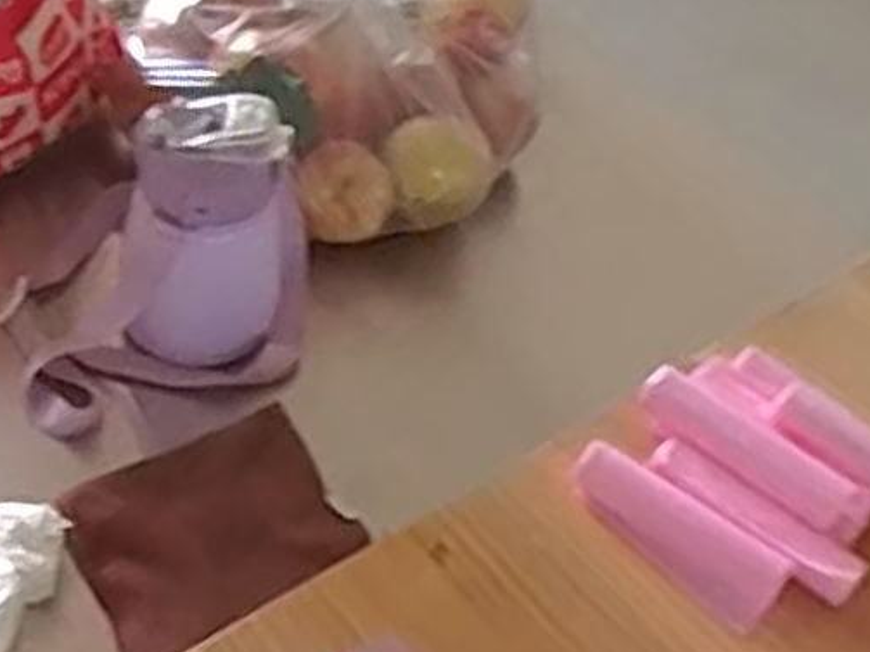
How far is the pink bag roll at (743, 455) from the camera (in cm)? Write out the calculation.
Endpoints: (644, 384), (866, 526)
True size ≈ 14.9 cm
Size in the image = √((866 - 644)² + (526 - 384)²) = 264 px
Focal length ≈ 1340 px
Depth = focal length × true size / size in the image = 1340 × 14.9 / 264 = 75.6 cm
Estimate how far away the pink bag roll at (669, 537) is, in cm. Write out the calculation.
Endpoints: (574, 467), (774, 605)
True size ≈ 13.4 cm
Size in the image = √((774 - 574)² + (605 - 467)²) = 243 px
Depth = focal length × true size / size in the image = 1340 × 13.4 / 243 = 73.9 cm
